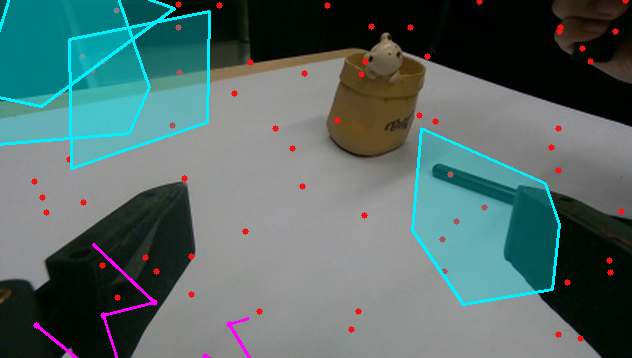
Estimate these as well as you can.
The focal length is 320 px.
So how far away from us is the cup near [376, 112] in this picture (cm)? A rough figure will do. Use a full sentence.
The range from the camera to the cup near [376, 112] is 28 cm.

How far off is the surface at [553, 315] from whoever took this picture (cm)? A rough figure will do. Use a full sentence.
In this image, the depth of the surface at [553, 315] is roughly 19 cm.

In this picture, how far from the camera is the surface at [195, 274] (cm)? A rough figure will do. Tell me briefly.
The scene depth at the surface at [195, 274] is 18 cm.

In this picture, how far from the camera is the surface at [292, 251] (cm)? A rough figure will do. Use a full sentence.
Relative to the camera, the surface at [292, 251] sits at a depth of 21 cm.

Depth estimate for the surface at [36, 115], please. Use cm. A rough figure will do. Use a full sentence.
Along the camera's viewing axis, the surface at [36, 115] is 31 cm out.

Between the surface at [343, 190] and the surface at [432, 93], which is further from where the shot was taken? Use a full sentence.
Between the surface at [343, 190] and the surface at [432, 93], the one that lies farther from the camera is the surface at [432, 93].

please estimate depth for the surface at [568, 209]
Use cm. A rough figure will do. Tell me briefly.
The surface at [568, 209] sits 7 cm from the camera.

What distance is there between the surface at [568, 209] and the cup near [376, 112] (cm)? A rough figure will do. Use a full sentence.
As the crow flies, the surface at [568, 209] to the cup near [376, 112] is 21 cm.

